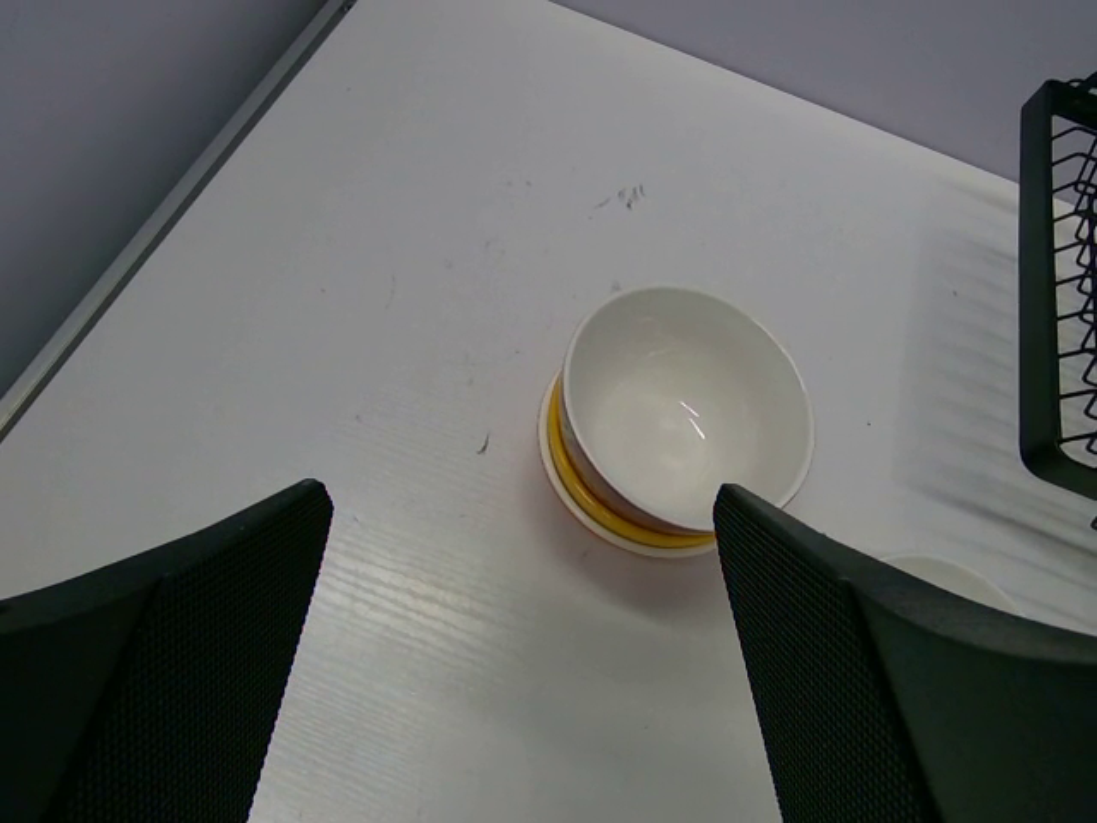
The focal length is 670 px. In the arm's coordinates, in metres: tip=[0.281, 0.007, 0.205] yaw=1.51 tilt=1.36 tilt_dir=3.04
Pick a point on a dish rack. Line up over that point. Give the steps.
Dish rack: at (1056, 386)
Where the gripper would land: (459, 635)
Error right in the picture: about 0.240 m
Error up in the picture: about 0.092 m
Picture right, in the arm's axes = (cos(yaw), sin(yaw)) = (cos(1.51), sin(1.51)) = (0.061, 0.998)
Picture up, in the arm's axes = (-sin(yaw), cos(yaw)) = (-0.998, 0.061)
Move = error right * picture right + error up * picture up = 0.240 * (0.061, 0.998) + 0.092 * (-0.998, 0.061) = (-0.077, 0.245) m
Target = tip + move = (0.281, 0.007) + (-0.077, 0.245) = (0.204, 0.252) m
Distance to move = sqrt((-0.077)^2 + 0.245^2) = 0.257 m
Lined up already (within 0.02 m)? 0.257 >= 0.02, so no
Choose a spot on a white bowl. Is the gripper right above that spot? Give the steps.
White bowl: at (683, 395)
Where the gripper would land: (459, 635)
Error right in the picture: about 0.098 m
Error up in the picture: about 0.110 m
Picture right, in the arm's axes = (cos(yaw), sin(yaw)) = (cos(1.51), sin(1.51)) = (0.061, 0.998)
Picture up, in the arm's axes = (-sin(yaw), cos(yaw)) = (-0.998, 0.061)
Move = error right * picture right + error up * picture up = 0.098 * (0.061, 0.998) + 0.110 * (-0.998, 0.061) = (-0.104, 0.105) m
Target = tip + move = (0.281, 0.007) + (-0.104, 0.105) = (0.177, 0.112) m
Distance to move = sqrt((-0.104)^2 + 0.105^2) = 0.148 m
Lined up (within 0.02 m)? 0.148 >= 0.02, so no
